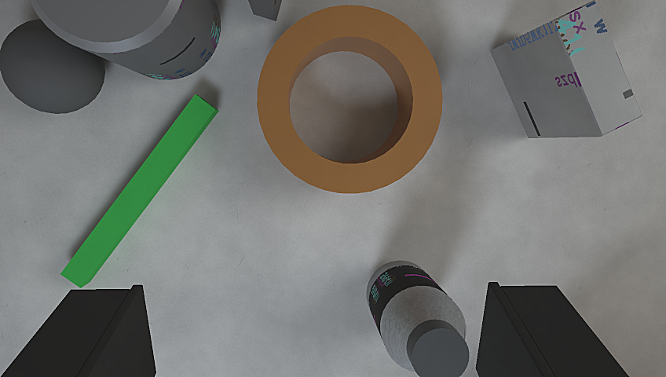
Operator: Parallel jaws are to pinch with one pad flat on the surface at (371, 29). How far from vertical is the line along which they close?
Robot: 0 deg
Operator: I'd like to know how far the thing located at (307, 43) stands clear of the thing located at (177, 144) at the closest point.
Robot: 3 cm
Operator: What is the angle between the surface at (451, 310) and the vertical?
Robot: 28 deg
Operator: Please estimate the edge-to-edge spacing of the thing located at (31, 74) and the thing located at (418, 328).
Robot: 22 cm
